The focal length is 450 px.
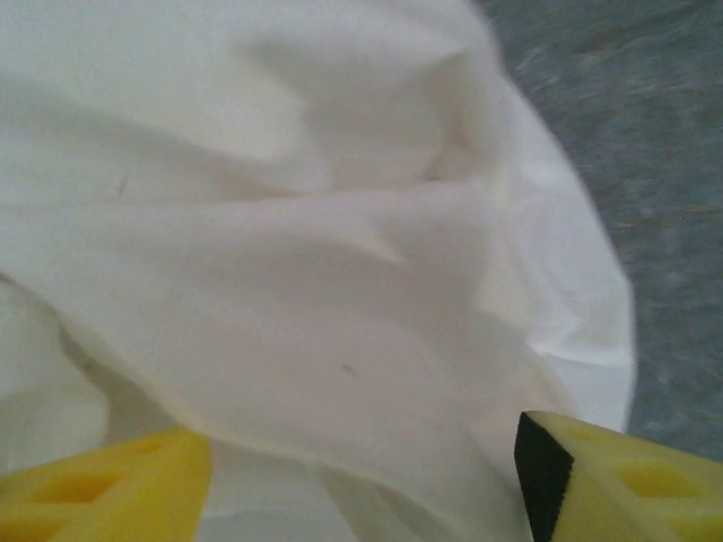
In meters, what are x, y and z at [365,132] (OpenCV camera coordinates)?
(0.004, -0.054, 0.172)

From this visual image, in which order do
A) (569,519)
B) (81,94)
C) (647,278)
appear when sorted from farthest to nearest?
(647,278)
(81,94)
(569,519)

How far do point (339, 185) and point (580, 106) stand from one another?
0.111 metres

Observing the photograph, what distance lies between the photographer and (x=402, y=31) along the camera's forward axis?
16.6 centimetres

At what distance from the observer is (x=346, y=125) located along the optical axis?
0.172 metres

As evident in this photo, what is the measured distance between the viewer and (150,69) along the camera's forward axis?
15.7 cm

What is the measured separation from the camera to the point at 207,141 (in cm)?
16.0

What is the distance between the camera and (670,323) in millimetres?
197

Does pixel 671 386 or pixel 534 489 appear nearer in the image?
pixel 534 489

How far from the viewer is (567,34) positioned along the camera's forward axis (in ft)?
0.616

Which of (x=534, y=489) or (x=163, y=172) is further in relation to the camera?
(x=163, y=172)

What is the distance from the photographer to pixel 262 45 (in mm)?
162

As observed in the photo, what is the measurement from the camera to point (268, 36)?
0.528 ft

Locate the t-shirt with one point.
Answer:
(284, 283)

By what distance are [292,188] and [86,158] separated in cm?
7.1

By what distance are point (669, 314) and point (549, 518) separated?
0.527 feet

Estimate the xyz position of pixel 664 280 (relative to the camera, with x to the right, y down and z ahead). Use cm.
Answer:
(13.8, 0.4, 19.6)

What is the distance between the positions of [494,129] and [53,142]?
15.9 cm
